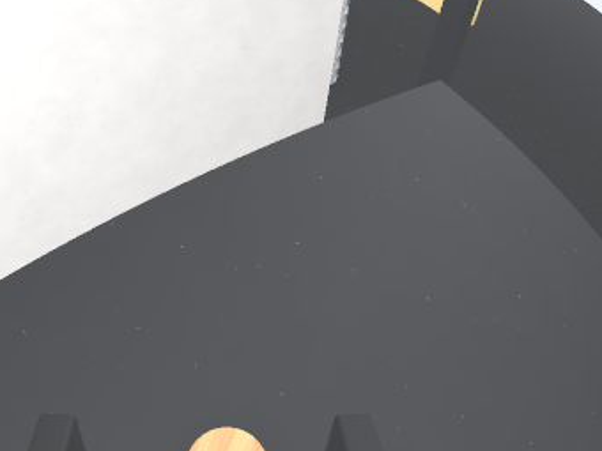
Please tell me the depth of the spot at pixel (567, 388) as seen from the camera. Round it. Reply in plain English.
Answer: The spot at pixel (567, 388) lies at roughly 0.40 metres from the camera.
Which one is closer to the lens, the spot at pixel (333, 384) or the spot at pixel (411, 225), in this image? Reply in plain English.
Answer: Comparing the spot at pixel (333, 384) and the spot at pixel (411, 225), the smaller distance from the camera belongs to the spot at pixel (333, 384).
What's the camera's distance to the spot at pixel (572, 400)? Round it. Reply in plain English.
Answer: The distance between the lens and the spot at pixel (572, 400) is 0.40 metres.
